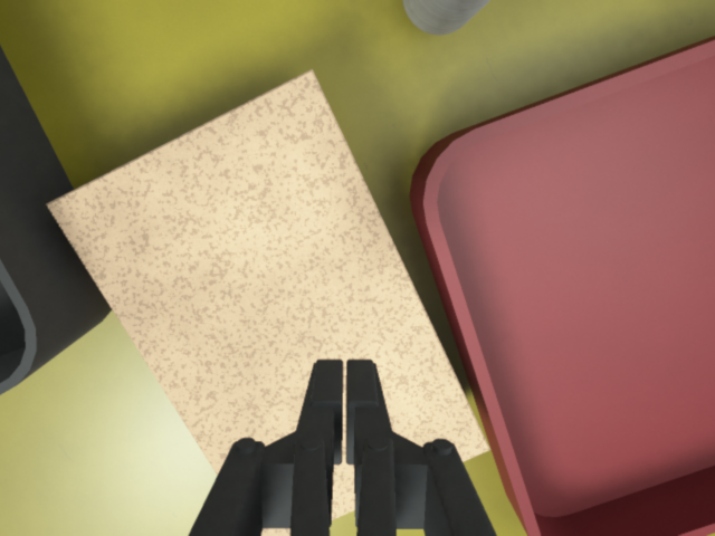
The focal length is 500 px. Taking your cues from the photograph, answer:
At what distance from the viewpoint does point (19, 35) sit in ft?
0.79

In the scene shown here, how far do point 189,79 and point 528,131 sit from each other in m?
0.18

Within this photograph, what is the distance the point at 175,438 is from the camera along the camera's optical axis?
0.29 metres

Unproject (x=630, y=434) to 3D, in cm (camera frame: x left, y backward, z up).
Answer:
(-16.8, -30.7, -10.3)

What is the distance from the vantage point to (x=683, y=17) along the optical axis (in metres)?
0.26

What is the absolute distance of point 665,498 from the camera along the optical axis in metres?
0.30

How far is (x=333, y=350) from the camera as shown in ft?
0.77

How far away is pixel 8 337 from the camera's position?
27.1 centimetres

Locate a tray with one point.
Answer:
(646,286)

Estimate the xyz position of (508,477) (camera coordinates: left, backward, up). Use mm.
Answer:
(-82, -269, -113)

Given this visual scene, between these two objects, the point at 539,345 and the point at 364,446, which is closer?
the point at 364,446

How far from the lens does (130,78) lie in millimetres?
248

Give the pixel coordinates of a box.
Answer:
(264,279)

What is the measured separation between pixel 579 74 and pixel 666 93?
0.05 m

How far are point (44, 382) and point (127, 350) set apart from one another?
0.172ft

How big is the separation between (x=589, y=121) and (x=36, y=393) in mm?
341

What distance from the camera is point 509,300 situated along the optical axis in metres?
0.28
